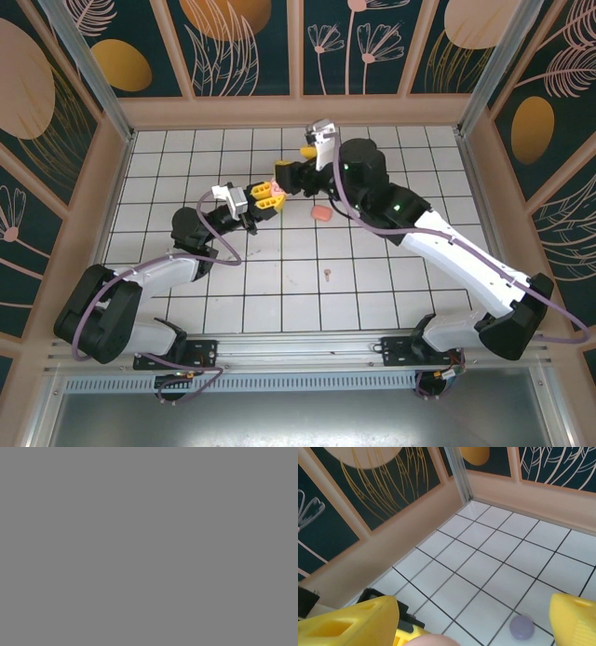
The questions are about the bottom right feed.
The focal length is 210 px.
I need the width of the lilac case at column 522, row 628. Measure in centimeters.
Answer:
5.1 cm
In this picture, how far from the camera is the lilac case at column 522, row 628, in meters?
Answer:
0.425 m
